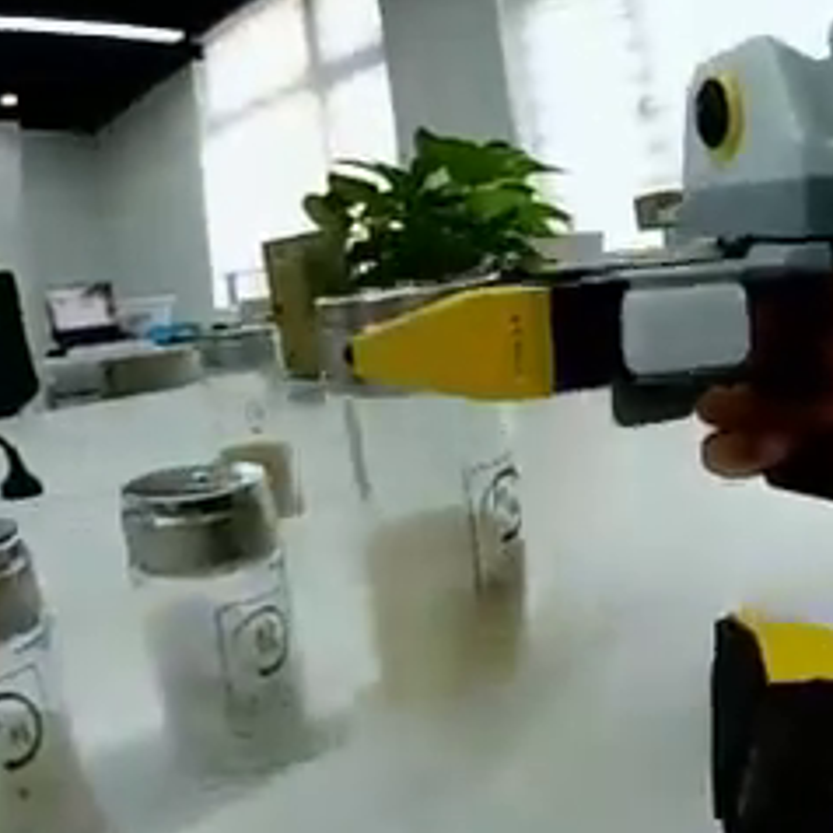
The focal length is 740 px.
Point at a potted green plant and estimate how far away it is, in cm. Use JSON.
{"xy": [432, 211], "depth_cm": 100.7}
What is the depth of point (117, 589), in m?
0.344
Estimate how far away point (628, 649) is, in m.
0.225
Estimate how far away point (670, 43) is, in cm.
219.5
